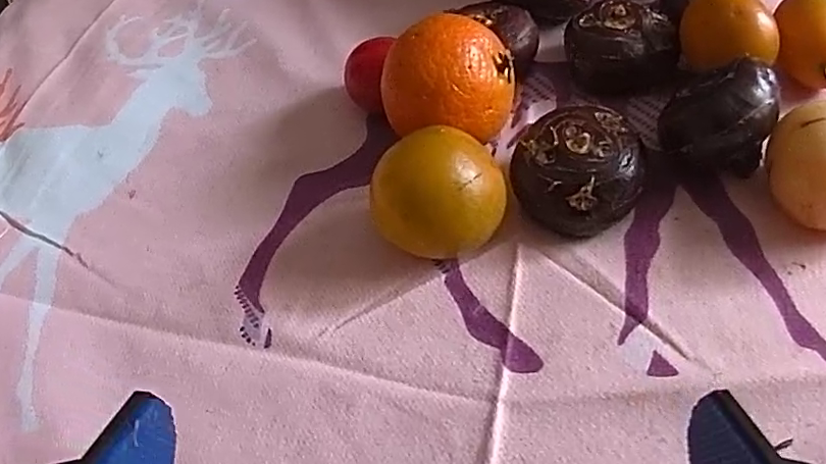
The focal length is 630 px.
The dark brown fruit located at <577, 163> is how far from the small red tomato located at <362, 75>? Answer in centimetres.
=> It comes to 8.8 centimetres.
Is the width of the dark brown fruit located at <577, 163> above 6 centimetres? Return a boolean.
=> false
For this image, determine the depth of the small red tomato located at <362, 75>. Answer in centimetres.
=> I'd say 21.8 centimetres.
